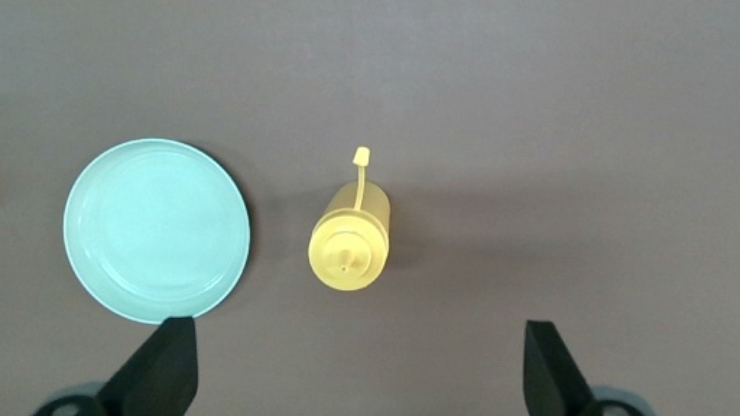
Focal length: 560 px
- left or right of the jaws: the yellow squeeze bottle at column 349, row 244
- Pretty sure it's left.
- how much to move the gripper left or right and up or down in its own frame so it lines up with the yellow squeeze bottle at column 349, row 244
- You'd move 2.8 centimeters left and 5.9 centimeters down.
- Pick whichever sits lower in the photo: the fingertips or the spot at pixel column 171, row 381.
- The spot at pixel column 171, row 381 is lower in the photo.
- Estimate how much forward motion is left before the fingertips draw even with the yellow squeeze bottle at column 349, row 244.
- Approx. 26.3 centimeters.
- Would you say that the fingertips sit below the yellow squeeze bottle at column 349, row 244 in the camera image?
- Yes.
